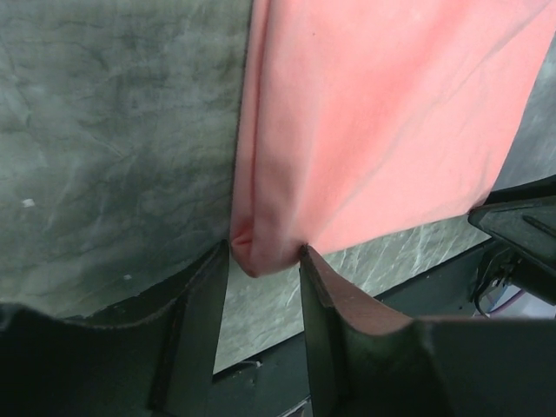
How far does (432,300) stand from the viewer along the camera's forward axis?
0.333 m

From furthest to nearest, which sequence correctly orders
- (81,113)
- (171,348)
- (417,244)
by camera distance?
1. (417,244)
2. (81,113)
3. (171,348)

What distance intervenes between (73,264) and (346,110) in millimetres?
120

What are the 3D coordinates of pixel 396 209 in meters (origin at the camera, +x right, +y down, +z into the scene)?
(0.070, -0.001, 0.197)

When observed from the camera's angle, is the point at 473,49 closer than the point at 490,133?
Yes

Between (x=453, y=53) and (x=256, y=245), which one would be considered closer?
(x=256, y=245)

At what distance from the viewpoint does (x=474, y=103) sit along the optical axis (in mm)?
201

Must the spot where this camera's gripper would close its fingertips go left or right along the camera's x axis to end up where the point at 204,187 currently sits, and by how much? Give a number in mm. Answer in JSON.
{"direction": "left", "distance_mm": 22}

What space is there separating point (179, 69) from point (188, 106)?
1.2 cm

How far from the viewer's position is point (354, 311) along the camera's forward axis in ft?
0.253

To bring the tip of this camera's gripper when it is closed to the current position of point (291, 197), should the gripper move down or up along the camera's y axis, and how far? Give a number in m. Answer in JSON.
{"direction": "up", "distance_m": 0.023}

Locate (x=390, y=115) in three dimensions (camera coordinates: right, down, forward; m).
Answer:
(0.054, -0.045, 0.161)

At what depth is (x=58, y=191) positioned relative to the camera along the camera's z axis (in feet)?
0.338

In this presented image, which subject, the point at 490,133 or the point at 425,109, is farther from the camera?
the point at 490,133

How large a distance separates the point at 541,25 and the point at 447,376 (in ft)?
0.866

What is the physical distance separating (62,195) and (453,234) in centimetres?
30.2

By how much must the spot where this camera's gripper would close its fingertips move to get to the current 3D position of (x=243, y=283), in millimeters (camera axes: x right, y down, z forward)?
(-11, 19, 20)

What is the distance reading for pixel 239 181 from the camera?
0.442 feet

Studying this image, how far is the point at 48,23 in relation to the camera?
85 millimetres

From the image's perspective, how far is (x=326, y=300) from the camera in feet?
0.281

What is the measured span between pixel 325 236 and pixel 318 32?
8.9cm

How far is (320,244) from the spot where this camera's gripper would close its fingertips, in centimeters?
3.1

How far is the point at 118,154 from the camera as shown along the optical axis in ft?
0.357

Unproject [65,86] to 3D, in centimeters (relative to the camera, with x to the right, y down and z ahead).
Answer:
(-5.8, -3.4, 9.3)

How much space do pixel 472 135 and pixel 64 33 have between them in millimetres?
219

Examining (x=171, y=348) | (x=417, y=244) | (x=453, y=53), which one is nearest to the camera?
(x=171, y=348)

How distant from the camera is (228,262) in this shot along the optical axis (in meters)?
0.148
